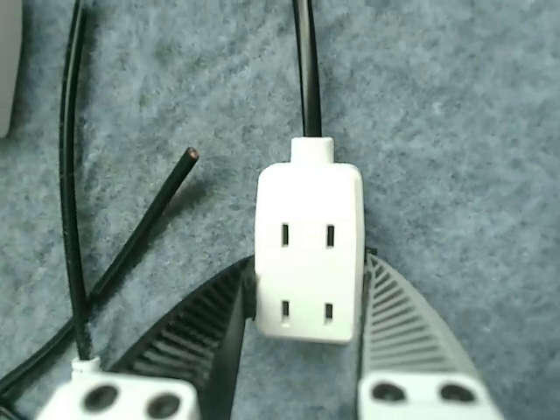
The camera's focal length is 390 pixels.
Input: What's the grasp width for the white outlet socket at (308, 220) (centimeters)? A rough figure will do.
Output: It measures about 3 cm.
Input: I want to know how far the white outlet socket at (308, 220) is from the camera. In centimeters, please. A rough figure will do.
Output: About 10 cm.
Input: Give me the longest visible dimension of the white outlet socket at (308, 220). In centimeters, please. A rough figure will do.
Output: Around 5 cm, longest side.
